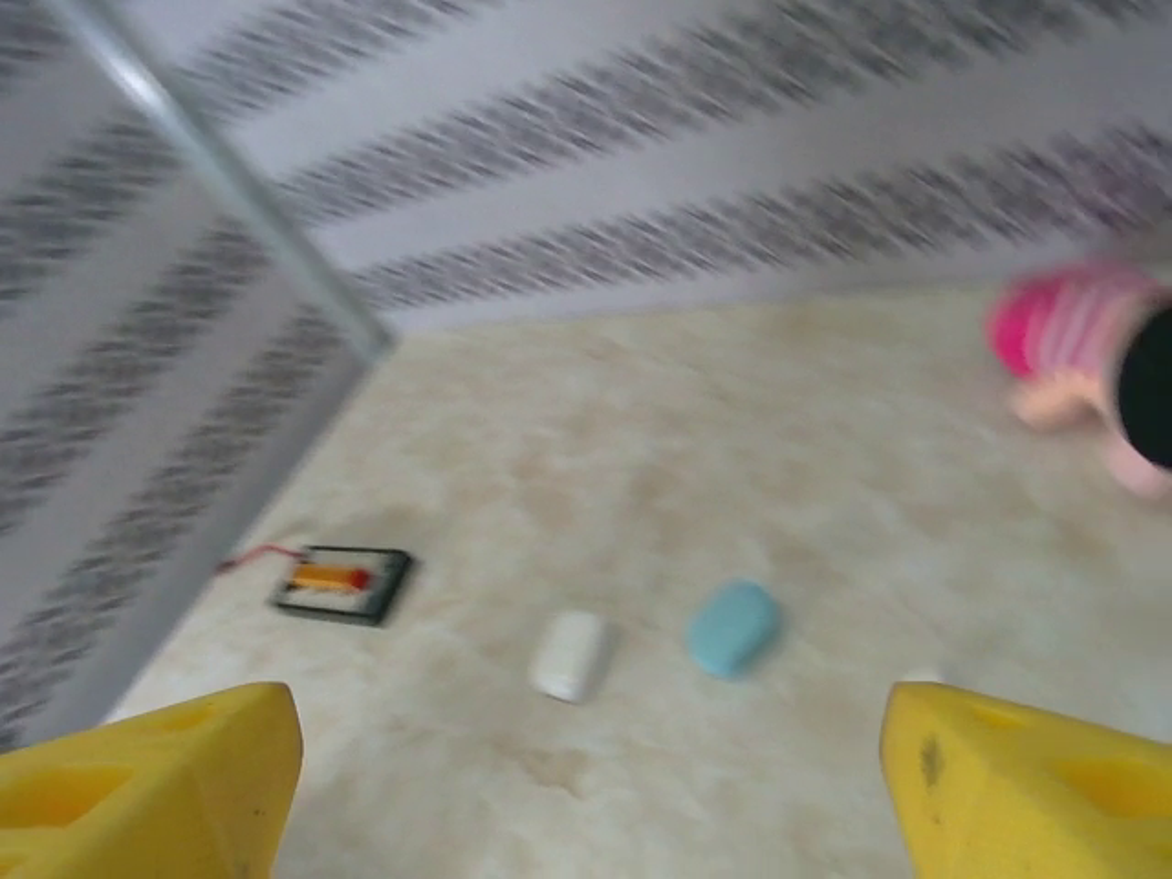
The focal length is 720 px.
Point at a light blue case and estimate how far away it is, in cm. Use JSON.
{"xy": [735, 627], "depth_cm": 42.2}
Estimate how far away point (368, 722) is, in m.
0.541
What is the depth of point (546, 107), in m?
0.591
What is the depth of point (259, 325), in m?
0.865
